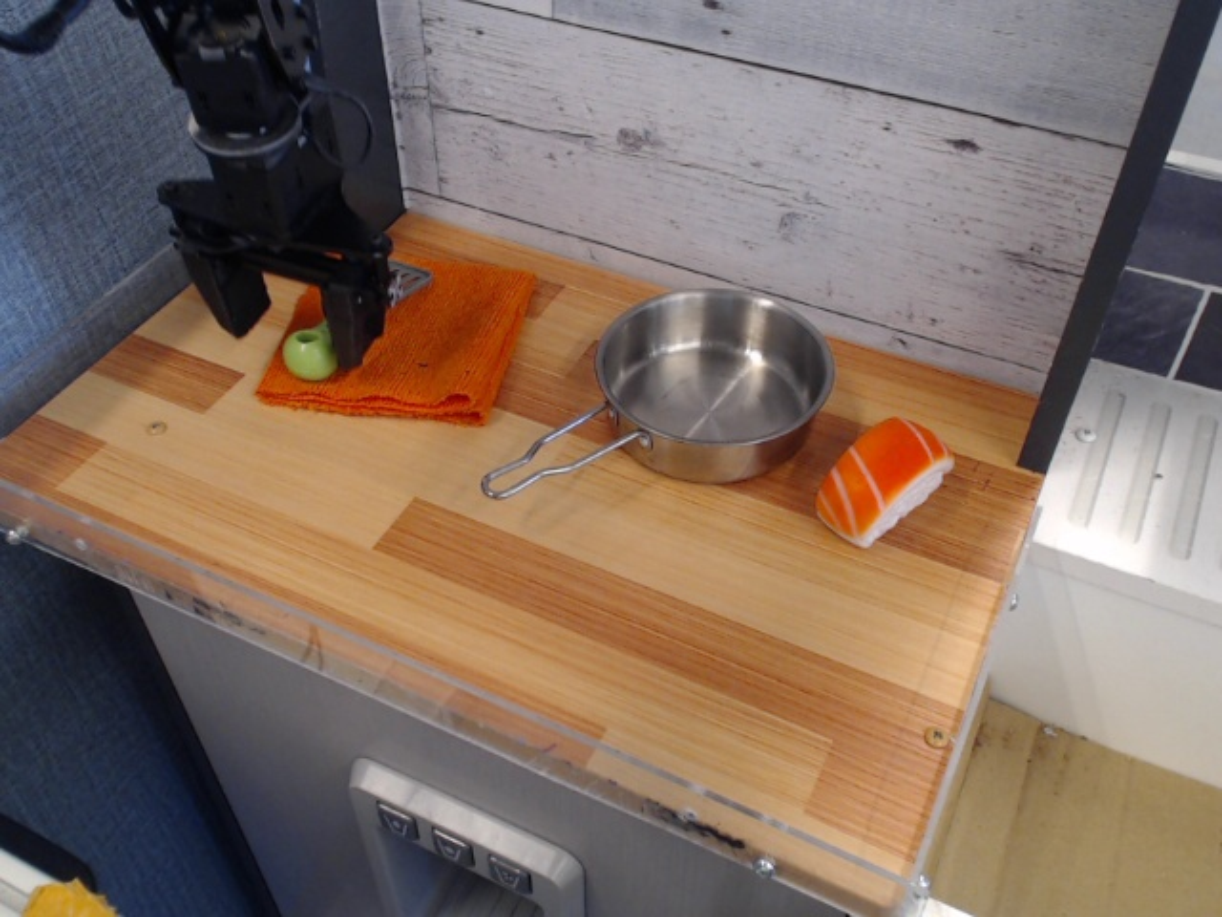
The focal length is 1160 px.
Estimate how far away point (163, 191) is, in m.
0.466
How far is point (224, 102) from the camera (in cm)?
40.4
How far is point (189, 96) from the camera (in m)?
0.403
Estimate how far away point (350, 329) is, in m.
0.472
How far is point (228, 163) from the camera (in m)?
0.413
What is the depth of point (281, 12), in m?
0.396
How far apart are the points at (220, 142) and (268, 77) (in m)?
0.030
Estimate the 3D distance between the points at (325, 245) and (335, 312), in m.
0.030
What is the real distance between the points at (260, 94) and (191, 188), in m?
0.084
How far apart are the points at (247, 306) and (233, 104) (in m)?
0.122
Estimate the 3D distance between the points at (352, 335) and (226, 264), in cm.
6.3
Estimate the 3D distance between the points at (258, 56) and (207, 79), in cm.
2.0
